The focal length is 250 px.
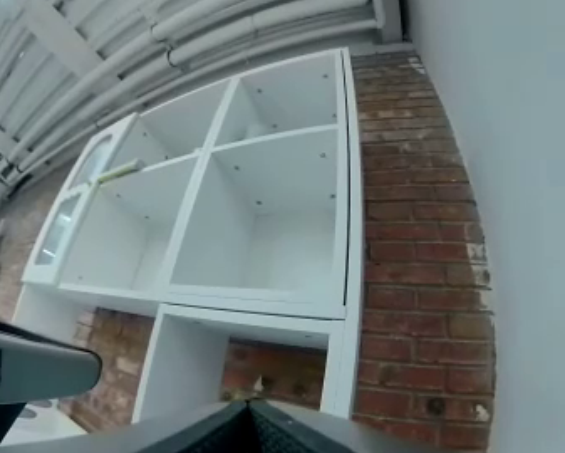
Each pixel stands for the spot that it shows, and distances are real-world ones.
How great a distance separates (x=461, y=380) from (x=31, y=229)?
285.8 cm

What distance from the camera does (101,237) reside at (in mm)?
642

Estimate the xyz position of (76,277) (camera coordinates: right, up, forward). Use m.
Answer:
(-0.565, -0.125, 0.551)

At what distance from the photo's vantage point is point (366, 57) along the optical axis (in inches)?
45.24

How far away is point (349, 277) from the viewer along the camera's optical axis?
0.302m

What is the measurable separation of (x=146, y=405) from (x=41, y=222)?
218.9 centimetres

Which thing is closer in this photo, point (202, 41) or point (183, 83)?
point (202, 41)

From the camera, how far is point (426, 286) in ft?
1.835

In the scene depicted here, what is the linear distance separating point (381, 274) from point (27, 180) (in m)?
4.165

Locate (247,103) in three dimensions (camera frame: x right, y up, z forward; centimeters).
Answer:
(-9.3, 35.3, 69.6)

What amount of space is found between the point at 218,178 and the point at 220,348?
0.370 metres

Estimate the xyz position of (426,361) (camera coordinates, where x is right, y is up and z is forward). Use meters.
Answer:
(0.324, -0.282, 0.472)

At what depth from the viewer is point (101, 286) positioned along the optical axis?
2.045 ft

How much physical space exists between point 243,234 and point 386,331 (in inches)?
16.36

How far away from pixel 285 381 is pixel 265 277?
25.8 centimetres

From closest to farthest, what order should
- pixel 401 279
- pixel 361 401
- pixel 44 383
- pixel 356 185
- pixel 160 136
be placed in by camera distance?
pixel 44 383, pixel 356 185, pixel 361 401, pixel 401 279, pixel 160 136

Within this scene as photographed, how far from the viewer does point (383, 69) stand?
1057 millimetres

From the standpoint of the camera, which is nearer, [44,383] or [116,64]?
[44,383]

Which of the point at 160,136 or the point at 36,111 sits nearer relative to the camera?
the point at 160,136

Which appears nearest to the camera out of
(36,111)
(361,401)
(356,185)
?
(356,185)

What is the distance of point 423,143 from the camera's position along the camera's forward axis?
0.778m

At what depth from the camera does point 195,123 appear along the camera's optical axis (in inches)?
32.33

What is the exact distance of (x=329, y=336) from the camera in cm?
28.0
